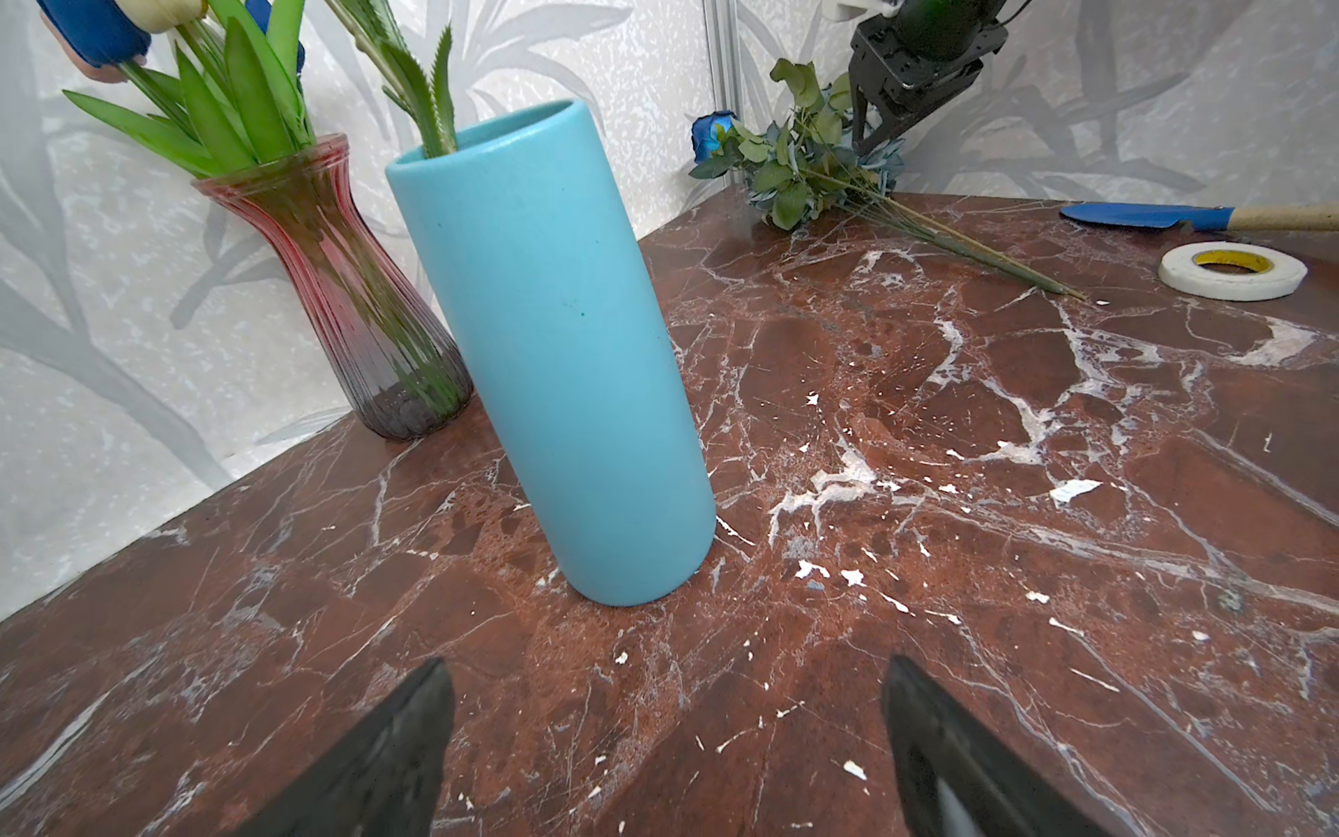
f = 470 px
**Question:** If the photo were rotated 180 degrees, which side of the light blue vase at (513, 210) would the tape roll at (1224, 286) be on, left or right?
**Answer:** left

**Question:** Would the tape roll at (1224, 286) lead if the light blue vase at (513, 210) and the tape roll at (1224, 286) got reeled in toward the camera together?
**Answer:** no

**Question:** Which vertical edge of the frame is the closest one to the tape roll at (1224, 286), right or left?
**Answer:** right

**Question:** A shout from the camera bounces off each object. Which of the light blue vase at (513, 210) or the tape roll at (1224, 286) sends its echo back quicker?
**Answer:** the light blue vase

